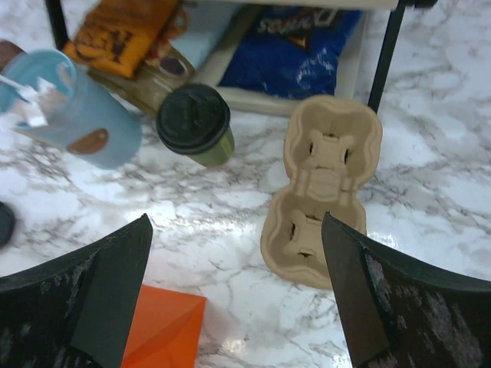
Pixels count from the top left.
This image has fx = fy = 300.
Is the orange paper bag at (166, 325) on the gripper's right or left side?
Left, no doubt.
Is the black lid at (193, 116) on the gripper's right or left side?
Left, no doubt.
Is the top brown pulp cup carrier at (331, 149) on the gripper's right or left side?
Right, no doubt.
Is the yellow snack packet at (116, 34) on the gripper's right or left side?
Left, no doubt.
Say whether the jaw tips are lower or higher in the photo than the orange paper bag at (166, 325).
In the photo, the jaw tips appear higher than the orange paper bag at (166, 325).
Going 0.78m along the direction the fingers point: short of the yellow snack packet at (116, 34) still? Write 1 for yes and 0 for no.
0
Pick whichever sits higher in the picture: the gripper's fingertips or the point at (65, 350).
In the picture, the gripper's fingertips appear higher than the point at (65, 350).
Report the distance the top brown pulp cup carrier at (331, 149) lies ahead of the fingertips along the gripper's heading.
It's 19.8cm.
